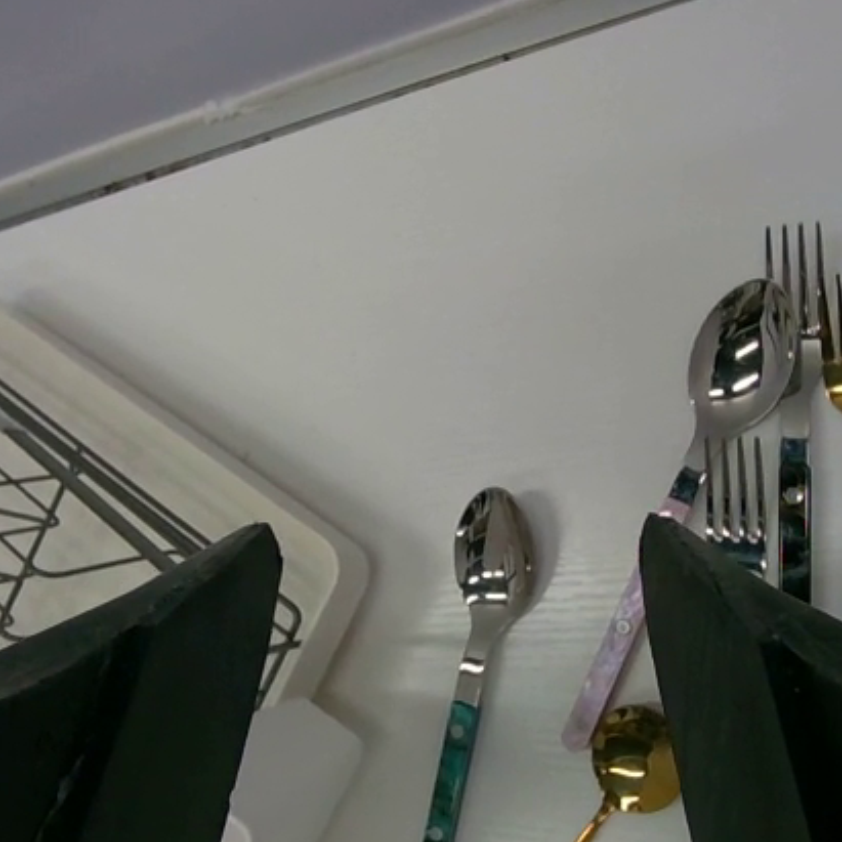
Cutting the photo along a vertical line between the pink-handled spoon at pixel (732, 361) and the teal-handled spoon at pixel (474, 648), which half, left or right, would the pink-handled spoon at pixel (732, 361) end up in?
Right

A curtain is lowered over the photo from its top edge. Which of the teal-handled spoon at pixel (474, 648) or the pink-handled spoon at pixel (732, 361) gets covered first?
The pink-handled spoon

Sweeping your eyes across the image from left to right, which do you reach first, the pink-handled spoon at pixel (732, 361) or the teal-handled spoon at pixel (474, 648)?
The teal-handled spoon

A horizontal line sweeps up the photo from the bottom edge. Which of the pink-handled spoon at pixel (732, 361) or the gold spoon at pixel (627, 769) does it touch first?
The gold spoon

